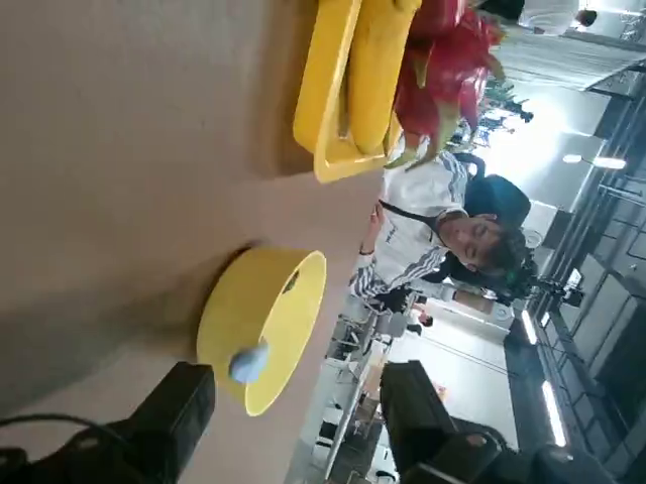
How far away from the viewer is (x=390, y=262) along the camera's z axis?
1354mm

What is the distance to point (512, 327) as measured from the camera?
6.285m

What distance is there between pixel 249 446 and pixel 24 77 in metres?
0.456

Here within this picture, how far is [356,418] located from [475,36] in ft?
8.408

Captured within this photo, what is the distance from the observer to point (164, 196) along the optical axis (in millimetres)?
176

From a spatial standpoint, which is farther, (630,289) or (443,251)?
(630,289)

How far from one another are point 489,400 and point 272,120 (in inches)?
250.46

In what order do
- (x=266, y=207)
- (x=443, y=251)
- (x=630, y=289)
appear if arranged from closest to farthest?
1. (x=266, y=207)
2. (x=443, y=251)
3. (x=630, y=289)

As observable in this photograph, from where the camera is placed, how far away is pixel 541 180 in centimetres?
551.5

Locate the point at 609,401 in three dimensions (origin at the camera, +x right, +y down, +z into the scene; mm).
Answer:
(3373, 1859, 4613)

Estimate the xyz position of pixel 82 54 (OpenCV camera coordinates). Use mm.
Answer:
(-76, -59, 120)

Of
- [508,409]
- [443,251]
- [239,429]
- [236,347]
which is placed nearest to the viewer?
[236,347]

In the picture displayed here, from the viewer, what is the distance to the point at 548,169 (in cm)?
546.0

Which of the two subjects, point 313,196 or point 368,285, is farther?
point 368,285

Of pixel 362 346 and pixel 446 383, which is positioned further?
pixel 446 383

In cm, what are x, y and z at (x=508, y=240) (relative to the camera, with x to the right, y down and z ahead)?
(56.0, -1.7, 119.7)

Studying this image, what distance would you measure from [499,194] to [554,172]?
194.56 inches

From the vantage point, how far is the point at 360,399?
2507 millimetres

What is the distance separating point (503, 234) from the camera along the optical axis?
1207 mm

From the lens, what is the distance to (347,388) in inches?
99.57

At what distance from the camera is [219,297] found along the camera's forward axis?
235 mm

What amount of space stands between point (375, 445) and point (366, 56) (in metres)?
2.724

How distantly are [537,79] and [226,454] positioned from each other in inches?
243.02
